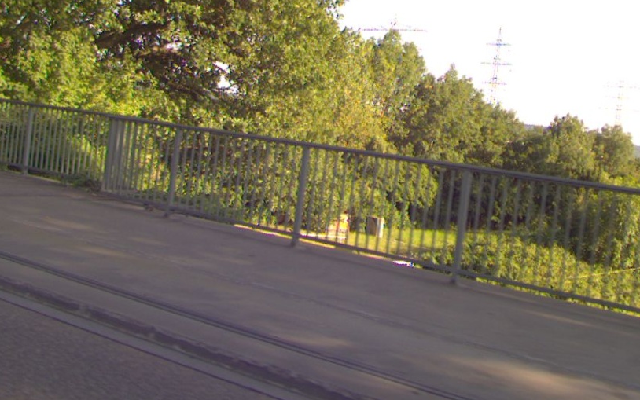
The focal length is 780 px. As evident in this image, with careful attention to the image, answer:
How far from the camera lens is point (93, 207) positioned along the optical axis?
10965 millimetres

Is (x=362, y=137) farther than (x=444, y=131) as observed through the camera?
No

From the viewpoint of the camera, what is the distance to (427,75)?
6315 cm

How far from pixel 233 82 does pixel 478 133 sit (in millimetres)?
37191

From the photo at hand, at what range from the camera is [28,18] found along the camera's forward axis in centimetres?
2012

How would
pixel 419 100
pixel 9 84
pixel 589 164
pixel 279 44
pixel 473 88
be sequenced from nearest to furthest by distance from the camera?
pixel 9 84 → pixel 279 44 → pixel 419 100 → pixel 473 88 → pixel 589 164

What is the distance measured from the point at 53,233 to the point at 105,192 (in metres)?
3.14

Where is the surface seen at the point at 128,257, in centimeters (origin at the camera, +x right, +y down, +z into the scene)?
(-187, 53, 782)

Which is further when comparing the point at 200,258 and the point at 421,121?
the point at 421,121

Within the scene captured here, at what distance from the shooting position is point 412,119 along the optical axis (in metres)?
60.6

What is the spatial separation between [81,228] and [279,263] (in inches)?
99.9

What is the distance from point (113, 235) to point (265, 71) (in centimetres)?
1807

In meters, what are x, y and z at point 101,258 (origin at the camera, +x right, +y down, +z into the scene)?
(-2.08, 0.53, 7.66)

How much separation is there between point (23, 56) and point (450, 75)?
47.1 m

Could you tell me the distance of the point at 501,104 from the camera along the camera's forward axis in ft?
234

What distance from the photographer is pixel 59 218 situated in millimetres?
9674

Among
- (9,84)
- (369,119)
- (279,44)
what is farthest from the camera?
(369,119)

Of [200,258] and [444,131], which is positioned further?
[444,131]

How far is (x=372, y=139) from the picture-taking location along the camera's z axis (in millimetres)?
54557

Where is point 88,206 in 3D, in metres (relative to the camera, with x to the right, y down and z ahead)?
(-3.16, 0.07, 10.92)

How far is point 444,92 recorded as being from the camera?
6113 centimetres

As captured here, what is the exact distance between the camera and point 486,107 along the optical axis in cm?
6511

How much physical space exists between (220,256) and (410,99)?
177ft
